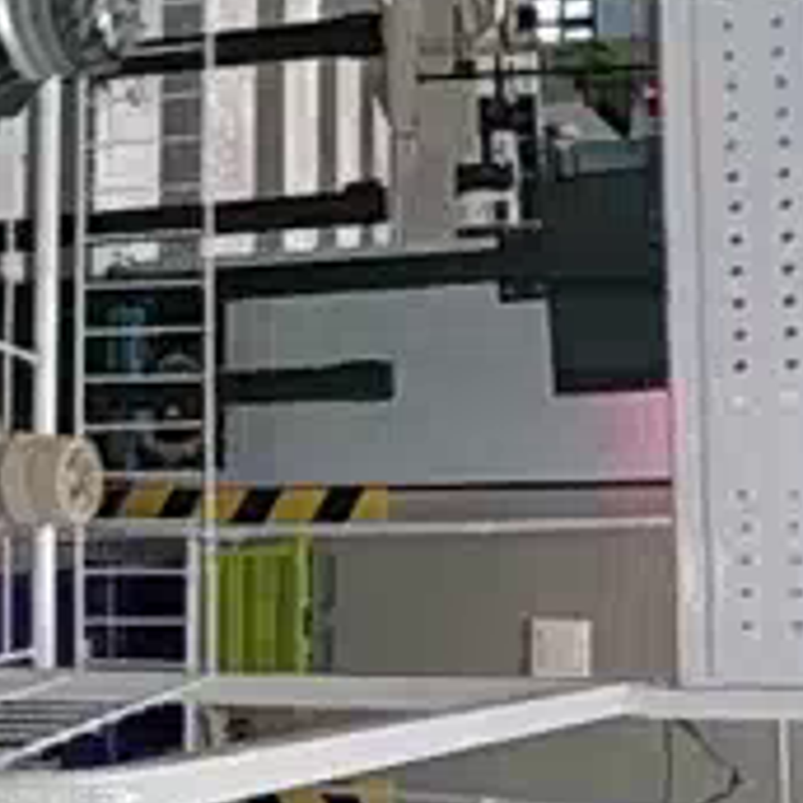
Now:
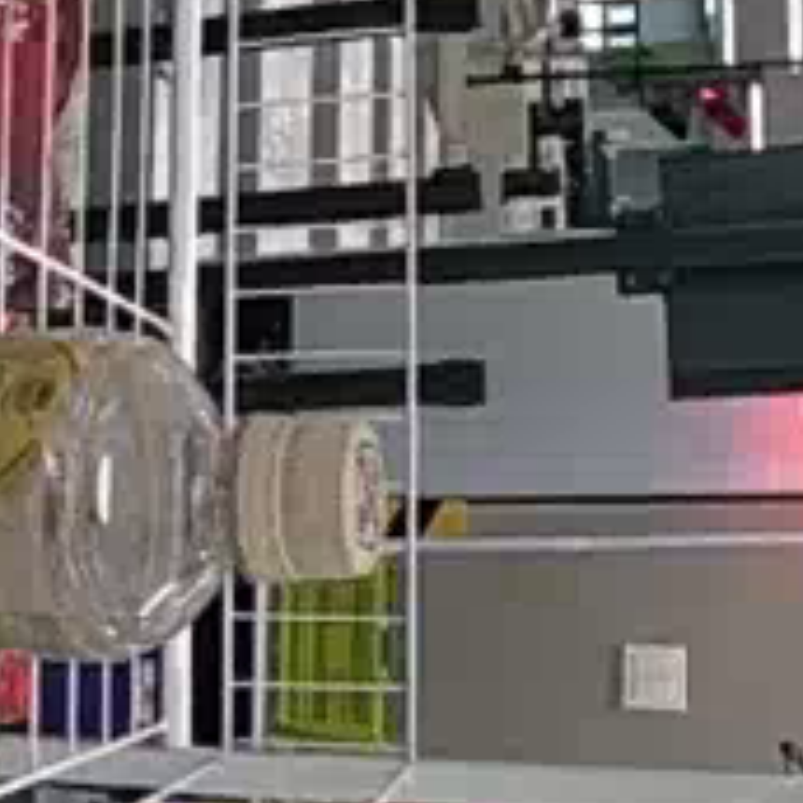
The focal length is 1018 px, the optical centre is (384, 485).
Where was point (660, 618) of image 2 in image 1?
[565, 595]
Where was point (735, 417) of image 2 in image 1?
[617, 411]
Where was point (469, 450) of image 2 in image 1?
[382, 442]
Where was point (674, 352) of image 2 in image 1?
[557, 352]
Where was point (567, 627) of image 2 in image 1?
[481, 605]
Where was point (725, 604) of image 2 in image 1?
[625, 581]
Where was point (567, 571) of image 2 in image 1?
[481, 553]
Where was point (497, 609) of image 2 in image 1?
[417, 588]
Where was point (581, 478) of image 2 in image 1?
[493, 466]
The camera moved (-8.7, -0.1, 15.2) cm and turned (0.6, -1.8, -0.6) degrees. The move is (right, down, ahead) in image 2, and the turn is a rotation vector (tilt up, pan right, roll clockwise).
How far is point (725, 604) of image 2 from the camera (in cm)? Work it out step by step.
Same point in image 1: (625, 581)
Lens distortion: small
With the camera's turn undone = (625, 581) rotated by (-0.6, 1.8, 0.6) degrees = (658, 595)
Shift in x = 658 - 725 = -67 px
Pixels from centre = 658 - 384 = 274 px
Depth = (focal length × move right - pixels from centre × move ahead) / shift = (1018 × (-8.7) - 274 × 15.2) / (-67) = (-8856.6 - 4164.8) / (-67) = -13021.4 / (-67) = 194.3 cm
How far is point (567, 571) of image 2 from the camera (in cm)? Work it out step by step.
Same point in image 1: (481, 553)
Lens distortion: small
With the camera's turn undone = (481, 553) rotated by (-0.6, 1.8, 0.6) degrees = (513, 565)
Shift in x = 513 - 567 = -54 px
Pixels from centre = 513 - 384 = 129 px
Depth = (focal length × move right - pixels from centre × move ahead) / shift = (1018 × (-8.7) - 129 × 15.2) / (-54) = (-8856.6 - 1960.8) / (-54) = -10817.4 / (-54) = 200.3 cm
